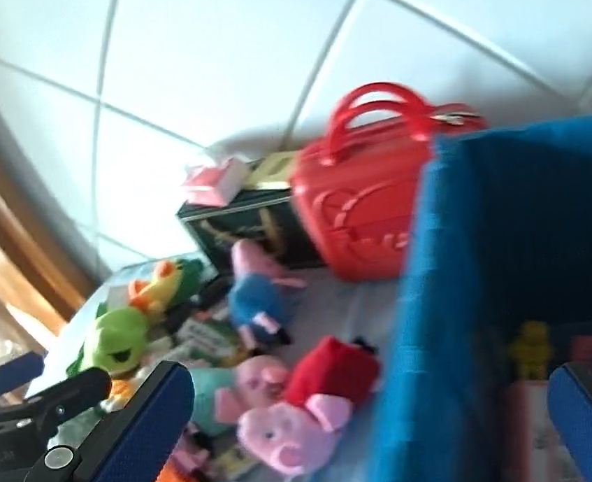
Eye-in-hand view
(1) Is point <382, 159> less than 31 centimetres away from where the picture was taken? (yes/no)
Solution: No.
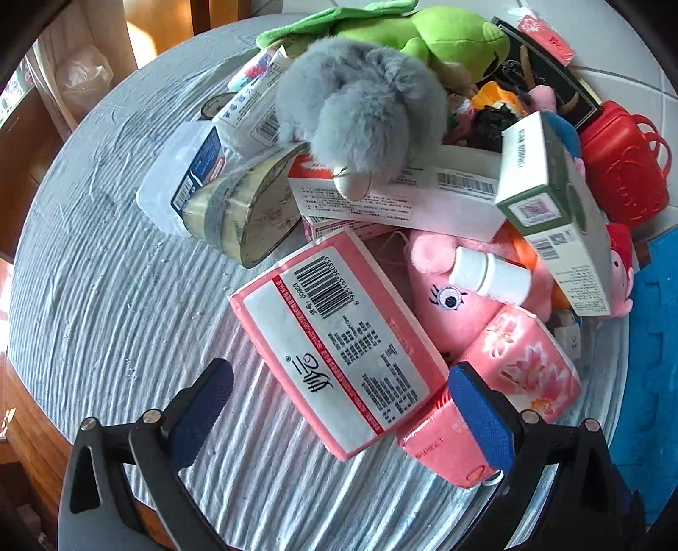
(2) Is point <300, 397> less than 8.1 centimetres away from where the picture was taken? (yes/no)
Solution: No.
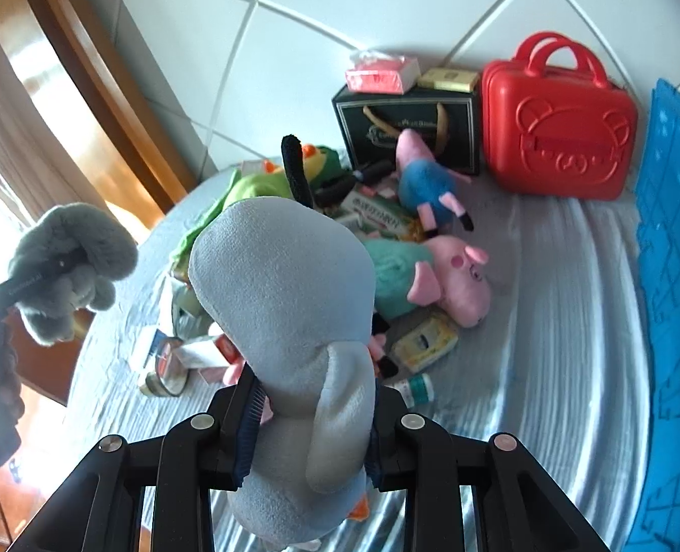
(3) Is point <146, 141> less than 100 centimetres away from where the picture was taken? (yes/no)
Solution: Yes.
